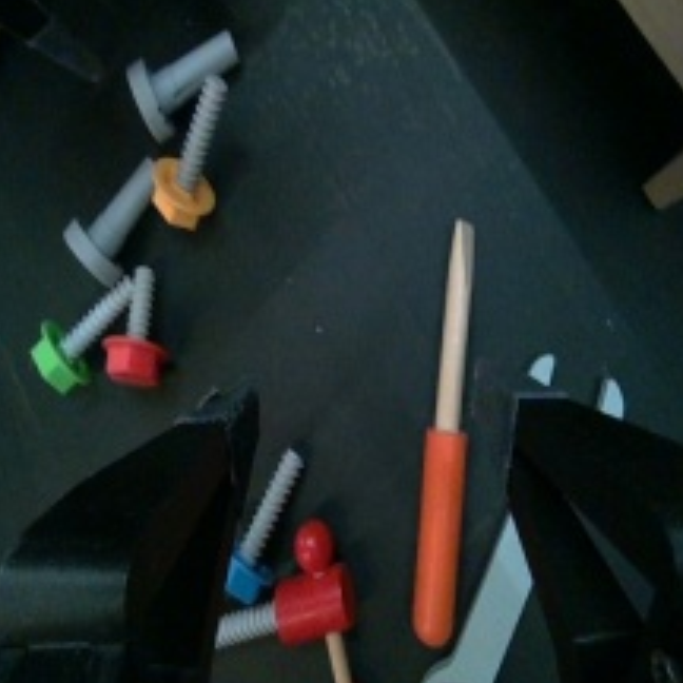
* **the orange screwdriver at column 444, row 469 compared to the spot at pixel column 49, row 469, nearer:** the orange screwdriver at column 444, row 469
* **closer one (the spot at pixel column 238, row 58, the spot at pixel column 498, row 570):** the spot at pixel column 498, row 570
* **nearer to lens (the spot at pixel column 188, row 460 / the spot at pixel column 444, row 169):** the spot at pixel column 188, row 460
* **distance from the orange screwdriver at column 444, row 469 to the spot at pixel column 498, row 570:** 4.6 cm
